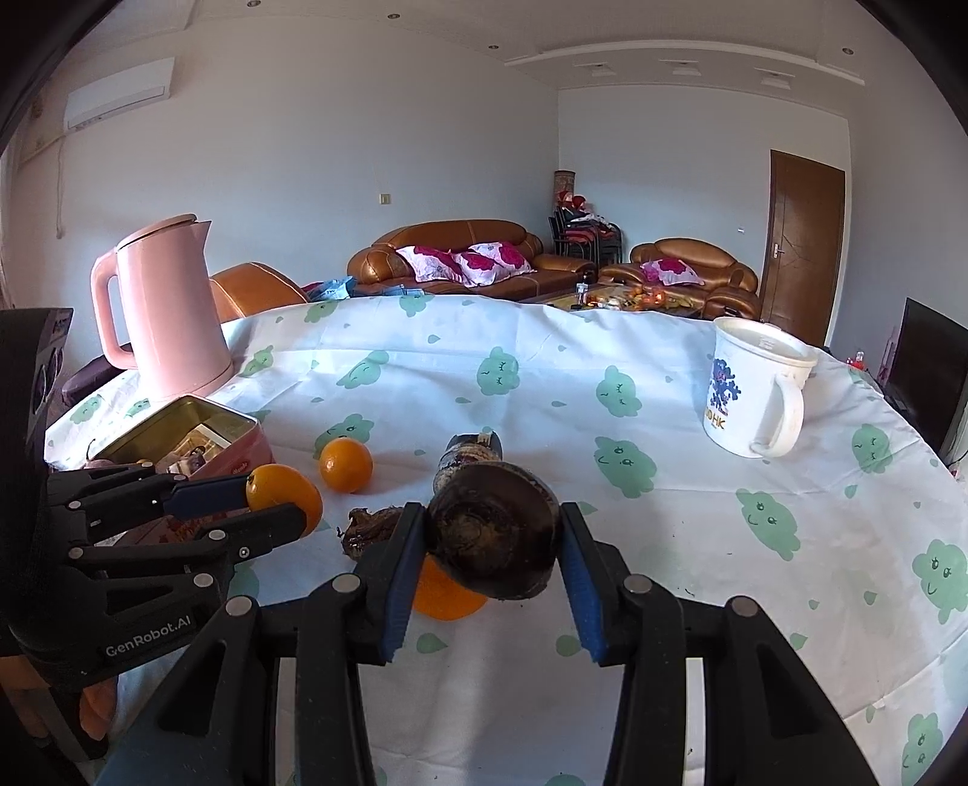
Q: how wide is the dark round fruit seen at (x=492, y=530), more than 0.024 m? Yes or no?
A: Yes.
Q: Compare the depth of the smaller orange seen at (x=344, y=459) and the dark round fruit seen at (x=492, y=530); which is closer to the camera?
A: The closer one is the dark round fruit.
